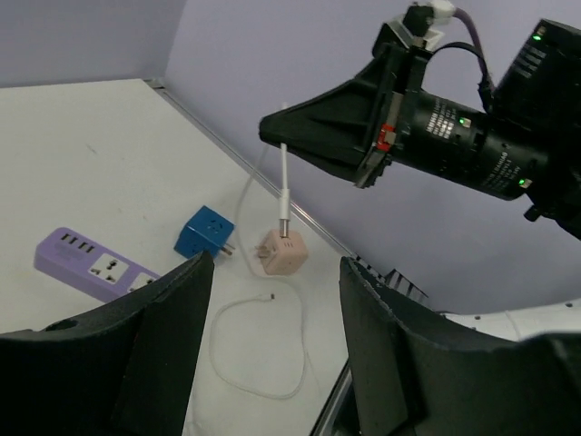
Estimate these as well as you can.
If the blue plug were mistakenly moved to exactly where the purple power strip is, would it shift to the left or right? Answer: left
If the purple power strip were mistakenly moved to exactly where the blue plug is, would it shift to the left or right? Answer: right
